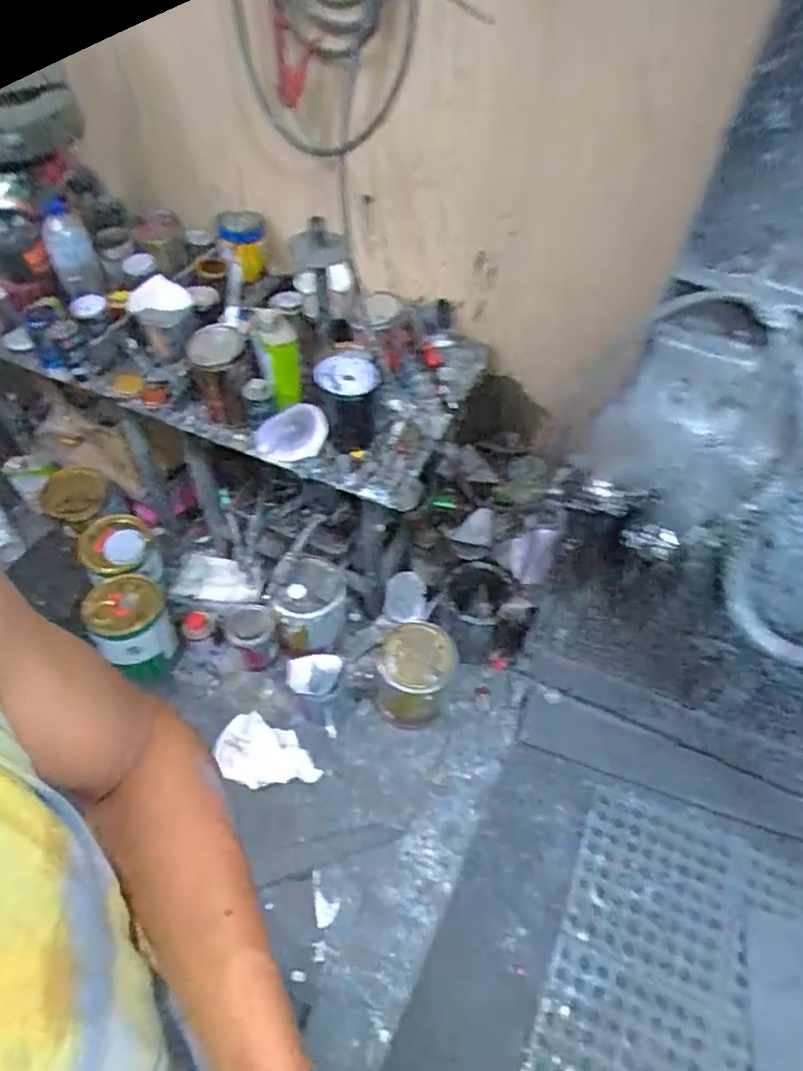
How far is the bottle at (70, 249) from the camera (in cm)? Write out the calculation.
Endpoints: (53, 199), (88, 295)
Physical size ≈ 19.9 cm
Size in the image = √((88 − 53)² + (295 − 199)²) = 102 px
Focal length ≈ 660 px
Distance = focal length × physical size / size in the image = 660 × 19.9 / 102 = 128.8 cm
